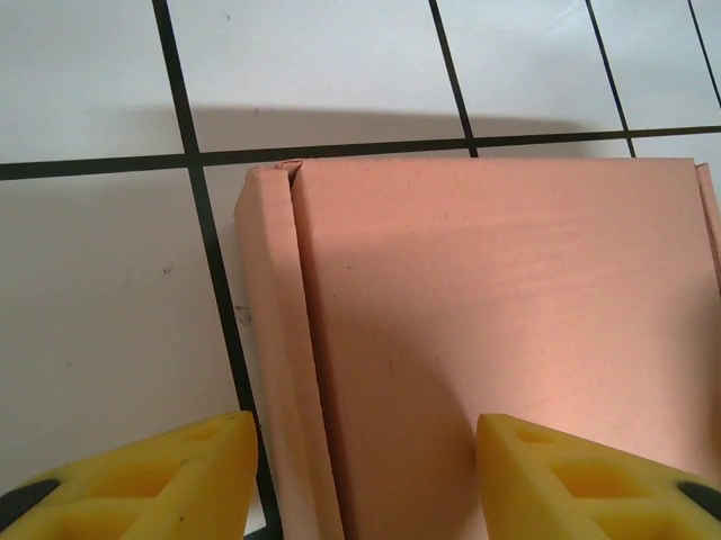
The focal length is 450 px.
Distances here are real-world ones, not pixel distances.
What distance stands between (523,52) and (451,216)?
0.131 m

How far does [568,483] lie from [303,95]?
123 mm

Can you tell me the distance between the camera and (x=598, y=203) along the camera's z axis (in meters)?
0.122

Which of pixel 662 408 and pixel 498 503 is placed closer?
pixel 498 503

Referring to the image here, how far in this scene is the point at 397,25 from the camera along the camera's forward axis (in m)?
0.160

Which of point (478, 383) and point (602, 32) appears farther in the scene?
point (602, 32)

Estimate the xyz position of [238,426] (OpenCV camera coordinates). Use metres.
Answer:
(-0.022, 0.029, 0.083)

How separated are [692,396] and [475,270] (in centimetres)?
8.7

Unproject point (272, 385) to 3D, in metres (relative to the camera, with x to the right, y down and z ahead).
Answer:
(-0.020, 0.026, 0.101)

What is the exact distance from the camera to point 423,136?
0.515ft

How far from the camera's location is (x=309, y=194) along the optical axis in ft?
0.279

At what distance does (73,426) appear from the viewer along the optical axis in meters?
0.099

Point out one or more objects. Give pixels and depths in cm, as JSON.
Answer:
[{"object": "box", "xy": [495, 280], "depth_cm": 10.2}]

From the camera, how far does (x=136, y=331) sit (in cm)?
10.8

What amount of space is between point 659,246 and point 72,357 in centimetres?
16.1

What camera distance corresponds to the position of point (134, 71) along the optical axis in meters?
0.118

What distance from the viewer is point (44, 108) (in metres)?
0.107

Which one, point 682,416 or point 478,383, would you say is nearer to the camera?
point 478,383
